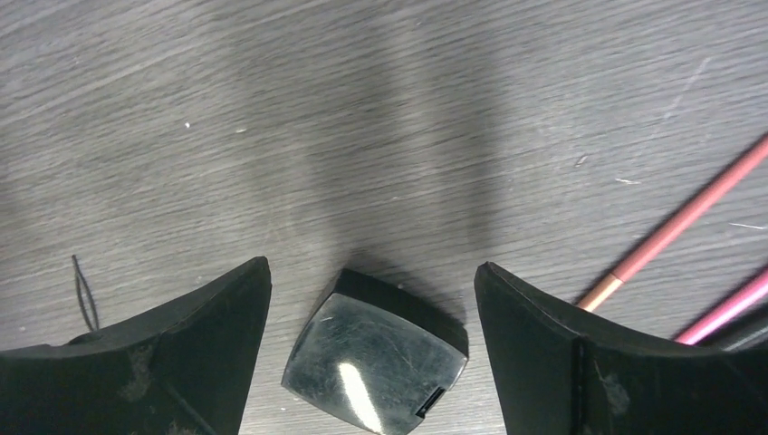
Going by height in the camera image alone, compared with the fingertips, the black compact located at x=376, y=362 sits lower.
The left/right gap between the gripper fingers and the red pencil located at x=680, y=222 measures 11.2 cm right.
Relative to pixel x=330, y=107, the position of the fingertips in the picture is lower.
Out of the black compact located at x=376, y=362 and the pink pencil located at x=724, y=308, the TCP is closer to the black compact.
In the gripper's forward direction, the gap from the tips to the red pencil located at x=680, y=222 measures 0.8 cm.
